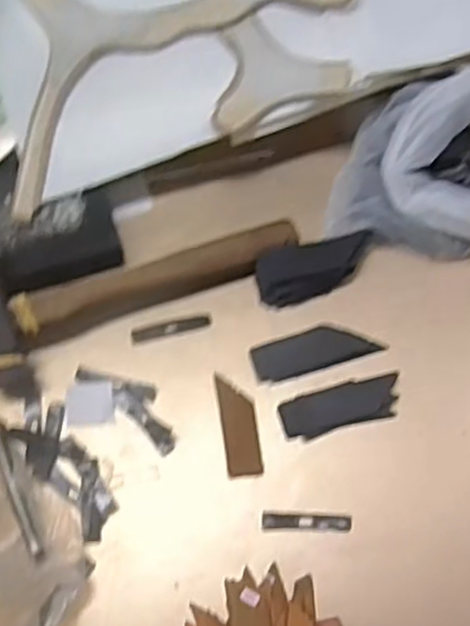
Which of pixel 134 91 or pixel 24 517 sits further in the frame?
pixel 134 91

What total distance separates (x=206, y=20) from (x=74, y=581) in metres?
0.379

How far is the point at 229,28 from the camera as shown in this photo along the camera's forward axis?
51.8 cm

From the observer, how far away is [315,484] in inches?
16.38

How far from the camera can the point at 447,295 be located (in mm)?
471

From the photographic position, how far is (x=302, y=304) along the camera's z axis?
47.2cm

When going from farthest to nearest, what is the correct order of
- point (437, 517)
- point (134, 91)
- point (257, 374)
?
point (134, 91)
point (257, 374)
point (437, 517)

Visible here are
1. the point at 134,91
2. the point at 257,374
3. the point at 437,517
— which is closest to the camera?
the point at 437,517

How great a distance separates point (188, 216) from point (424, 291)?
0.554 ft

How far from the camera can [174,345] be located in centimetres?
46.1

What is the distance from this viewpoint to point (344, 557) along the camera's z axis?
1.293 feet

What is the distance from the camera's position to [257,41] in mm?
514

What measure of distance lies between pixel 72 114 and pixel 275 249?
162 millimetres

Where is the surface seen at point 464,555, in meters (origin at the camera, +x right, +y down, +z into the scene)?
(0.135, 0.143, 0.389)

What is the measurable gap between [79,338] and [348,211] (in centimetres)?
19.6

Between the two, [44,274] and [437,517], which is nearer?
[437,517]

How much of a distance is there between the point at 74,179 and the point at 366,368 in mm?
228

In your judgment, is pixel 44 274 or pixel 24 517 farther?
pixel 44 274

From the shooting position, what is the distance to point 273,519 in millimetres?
402

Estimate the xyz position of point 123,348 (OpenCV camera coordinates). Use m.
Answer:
(-0.072, 0.026, 0.461)

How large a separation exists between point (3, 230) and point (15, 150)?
0.055 metres

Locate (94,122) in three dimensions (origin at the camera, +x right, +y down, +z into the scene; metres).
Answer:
(-0.093, -0.120, 0.502)

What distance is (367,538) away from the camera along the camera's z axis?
1.307ft
